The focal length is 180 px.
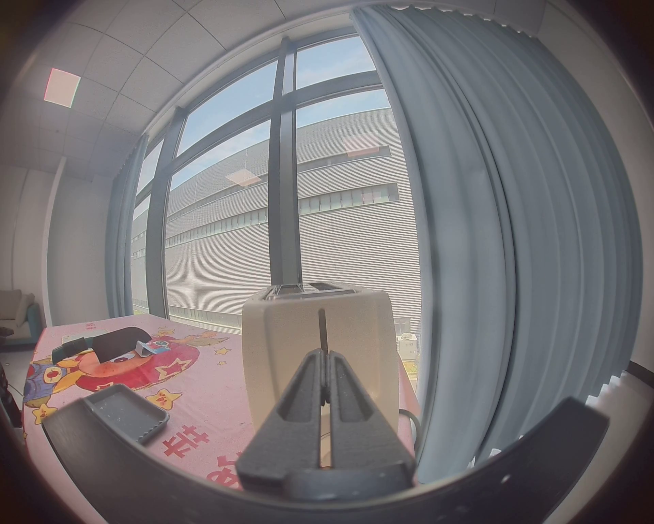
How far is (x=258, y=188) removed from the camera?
0.92m

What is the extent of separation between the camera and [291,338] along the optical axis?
0.365 ft

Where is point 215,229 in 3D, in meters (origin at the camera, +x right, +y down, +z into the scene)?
(-0.723, -0.204, 1.024)

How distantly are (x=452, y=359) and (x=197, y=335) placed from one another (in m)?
0.75

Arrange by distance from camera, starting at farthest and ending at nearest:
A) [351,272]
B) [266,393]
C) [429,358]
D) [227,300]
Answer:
[227,300] > [351,272] > [429,358] > [266,393]

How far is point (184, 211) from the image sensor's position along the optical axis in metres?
1.18

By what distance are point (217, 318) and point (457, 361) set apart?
4.137ft

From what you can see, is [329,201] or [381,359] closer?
[381,359]

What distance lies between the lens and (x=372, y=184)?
0.74 meters

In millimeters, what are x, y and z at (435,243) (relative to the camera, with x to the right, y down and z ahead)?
(302, -49, 445)

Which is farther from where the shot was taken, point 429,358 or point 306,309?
point 429,358

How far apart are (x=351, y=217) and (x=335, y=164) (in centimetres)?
28.8

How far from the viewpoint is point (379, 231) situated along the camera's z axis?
0.72m

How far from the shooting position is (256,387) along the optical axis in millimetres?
102

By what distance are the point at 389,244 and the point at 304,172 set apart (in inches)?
21.91

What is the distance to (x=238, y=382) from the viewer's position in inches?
9.44

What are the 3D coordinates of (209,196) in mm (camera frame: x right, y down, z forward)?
(-835, -455, 1070)

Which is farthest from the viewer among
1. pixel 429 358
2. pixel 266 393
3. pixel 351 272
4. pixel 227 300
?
pixel 227 300

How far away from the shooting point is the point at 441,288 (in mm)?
427

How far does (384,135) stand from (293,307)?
3.048 ft

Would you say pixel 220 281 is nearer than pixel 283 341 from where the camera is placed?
No

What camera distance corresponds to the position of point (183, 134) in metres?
1.35

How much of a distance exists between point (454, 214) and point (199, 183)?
1.60 metres
